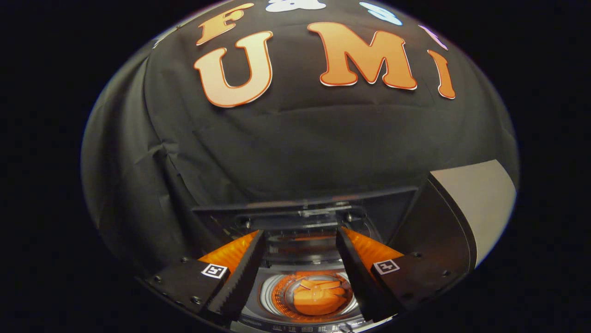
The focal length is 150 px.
Question: Between the spot at pixel (x=269, y=152) and the spot at pixel (x=274, y=189), which is further from where the shot was taken? Reply in plain English.
Answer: The spot at pixel (x=274, y=189) is deeper.

Question: Camera distance of the spot at pixel (x=359, y=90) in inches? A rough figure will do. Reply in plain English.
Answer: Close to 16 inches.

Question: i need the depth for the spot at pixel (x=278, y=139)
Measure in inches. A rough figure will do. Reply in plain English.
Answer: 22 inches, roughly.

